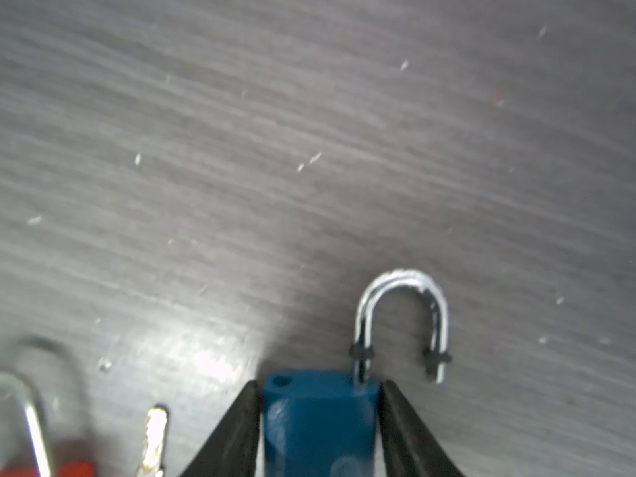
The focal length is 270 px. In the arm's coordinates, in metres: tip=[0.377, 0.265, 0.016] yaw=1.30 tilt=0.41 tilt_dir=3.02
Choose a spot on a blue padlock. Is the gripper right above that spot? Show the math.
Blue padlock: at (320, 421)
Going straight down, the gripper lands at: (318, 392)
Gap right in the picture ≈ 0.002 m
Gap up in the picture ≈ 0.001 m
Picture right, in the arm's axes = (cos(yaw), sin(yaw)) = (cos(1.30), sin(1.30)) = (0.267, 0.964)
Picture up, in the arm's axes = (-sin(yaw), cos(yaw)) = (-0.964, 0.267)
Move = gap right × picture right + gap up × picture up = 0.002 × (0.267, 0.964) + 0.001 × (-0.964, 0.267) = (0.000, 0.002) m
New position = tip + move = (0.377, 0.265) + (0.000, 0.002) = (0.377, 0.267) m
Distance to move = √(0.000² + 0.002²) = 0.002 m
Lined up (within 0.02 m)? 0.002 < 0.02, so yes
